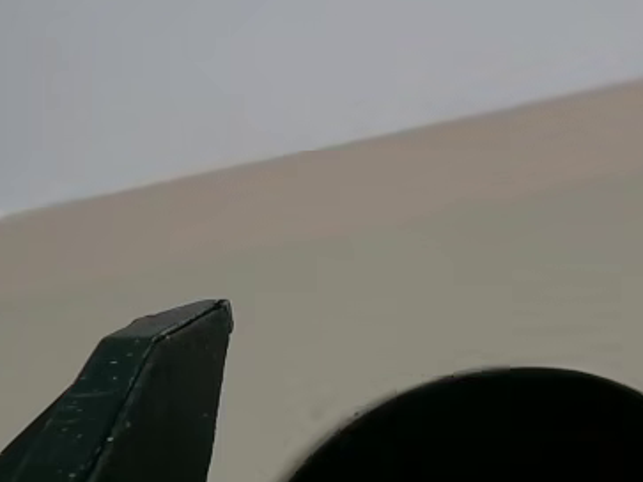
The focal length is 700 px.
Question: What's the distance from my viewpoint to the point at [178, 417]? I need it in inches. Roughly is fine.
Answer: Approx. 3 in

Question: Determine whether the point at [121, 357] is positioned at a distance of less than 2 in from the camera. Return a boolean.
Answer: False

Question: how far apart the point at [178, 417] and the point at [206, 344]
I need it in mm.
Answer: Approx. 14 mm

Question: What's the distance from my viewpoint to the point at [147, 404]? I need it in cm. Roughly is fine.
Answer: Approx. 7 cm

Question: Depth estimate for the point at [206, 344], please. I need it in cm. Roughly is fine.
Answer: Approx. 10 cm

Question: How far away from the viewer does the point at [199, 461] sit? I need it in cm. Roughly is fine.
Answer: Approx. 9 cm

